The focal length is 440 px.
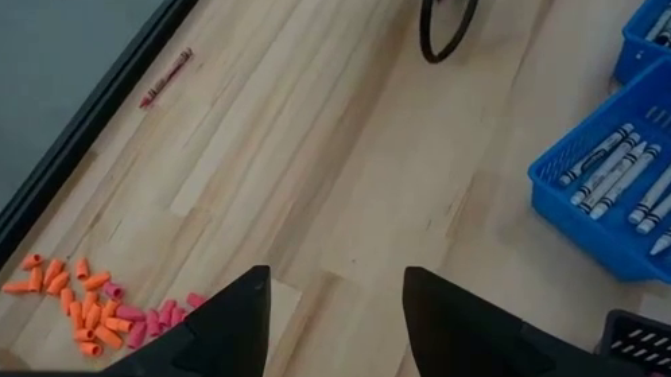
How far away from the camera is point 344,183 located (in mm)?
405

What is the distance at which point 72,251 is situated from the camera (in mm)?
408

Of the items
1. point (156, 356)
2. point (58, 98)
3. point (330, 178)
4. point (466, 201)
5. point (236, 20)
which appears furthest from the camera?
point (58, 98)

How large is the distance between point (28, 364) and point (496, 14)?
1.859ft

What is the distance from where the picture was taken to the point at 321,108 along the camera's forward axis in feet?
1.471

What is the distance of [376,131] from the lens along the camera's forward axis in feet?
1.400

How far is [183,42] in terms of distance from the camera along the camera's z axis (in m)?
0.523

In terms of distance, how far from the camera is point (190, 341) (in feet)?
0.209

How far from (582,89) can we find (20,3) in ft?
8.367

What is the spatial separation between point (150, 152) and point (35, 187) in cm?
12.4

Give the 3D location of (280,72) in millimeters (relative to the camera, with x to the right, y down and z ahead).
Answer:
(-60, -126, 478)

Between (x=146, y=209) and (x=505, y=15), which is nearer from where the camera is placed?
(x=146, y=209)

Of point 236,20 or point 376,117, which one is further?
point 236,20

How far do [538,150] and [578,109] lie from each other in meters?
0.056

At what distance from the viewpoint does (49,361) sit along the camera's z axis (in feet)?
1.172

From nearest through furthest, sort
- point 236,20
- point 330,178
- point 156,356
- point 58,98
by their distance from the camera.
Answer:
point 156,356 → point 330,178 → point 236,20 → point 58,98

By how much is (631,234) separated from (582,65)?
173 millimetres

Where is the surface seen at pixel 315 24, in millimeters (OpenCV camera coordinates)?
(-24, -185, 505)

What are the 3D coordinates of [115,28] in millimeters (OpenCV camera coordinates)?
(-969, -702, 1872)

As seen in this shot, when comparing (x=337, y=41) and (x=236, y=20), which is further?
(x=236, y=20)

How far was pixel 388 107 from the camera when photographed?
438 millimetres

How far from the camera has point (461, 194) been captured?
15.19 inches
